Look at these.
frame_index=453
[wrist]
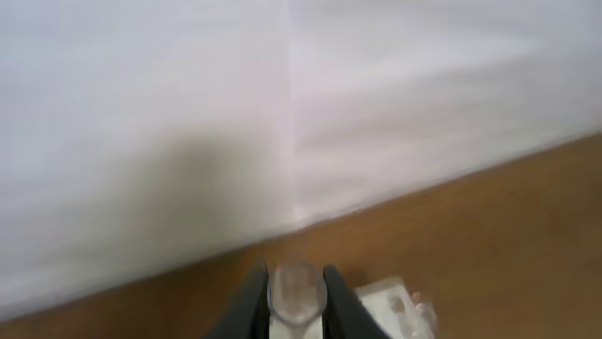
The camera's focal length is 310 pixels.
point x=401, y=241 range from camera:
16.9 inches
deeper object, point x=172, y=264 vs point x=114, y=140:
point x=172, y=264
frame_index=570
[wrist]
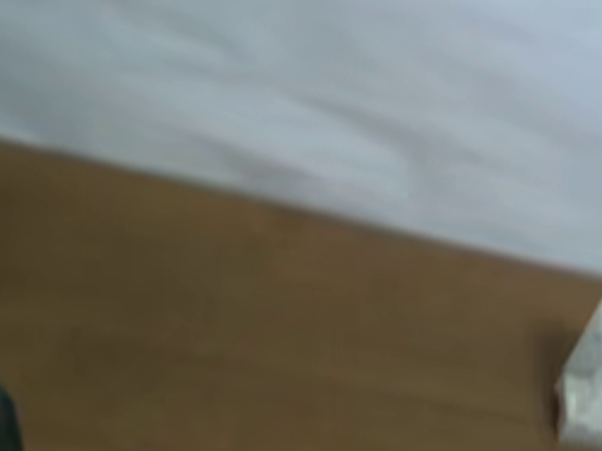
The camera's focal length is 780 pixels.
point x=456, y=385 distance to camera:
22.3 inches
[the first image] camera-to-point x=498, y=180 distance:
19.6 inches
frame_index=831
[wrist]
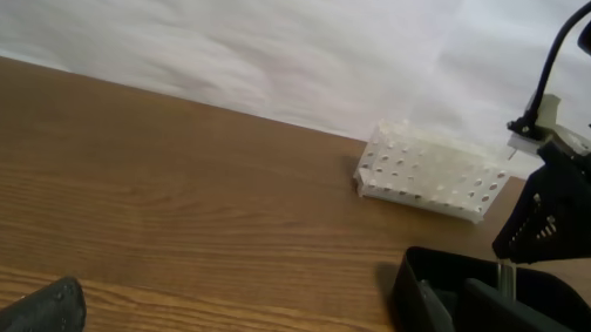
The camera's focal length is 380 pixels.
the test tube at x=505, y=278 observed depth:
14.4 inches
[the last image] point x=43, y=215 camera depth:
12.5 inches
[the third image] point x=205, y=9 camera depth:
21.4 inches
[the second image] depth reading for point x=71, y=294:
22.6 inches
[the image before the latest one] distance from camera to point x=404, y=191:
25.8 inches
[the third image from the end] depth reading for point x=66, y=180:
10.7 inches
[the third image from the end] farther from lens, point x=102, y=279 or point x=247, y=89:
point x=102, y=279
